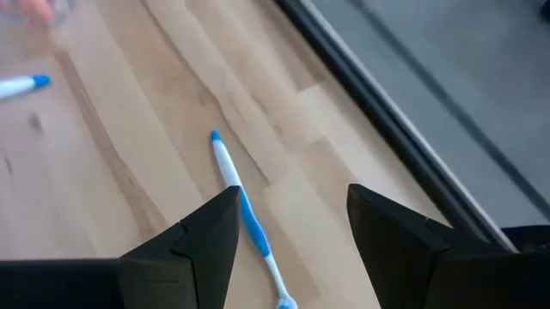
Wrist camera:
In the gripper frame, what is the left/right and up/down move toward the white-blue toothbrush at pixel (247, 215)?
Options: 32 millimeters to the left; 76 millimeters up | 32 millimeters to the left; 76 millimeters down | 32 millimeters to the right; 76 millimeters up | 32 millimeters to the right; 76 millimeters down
32 millimeters to the left; 76 millimeters down
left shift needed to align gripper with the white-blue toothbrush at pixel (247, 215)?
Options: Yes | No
Yes
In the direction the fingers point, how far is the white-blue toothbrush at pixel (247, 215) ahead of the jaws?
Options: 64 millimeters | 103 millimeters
103 millimeters
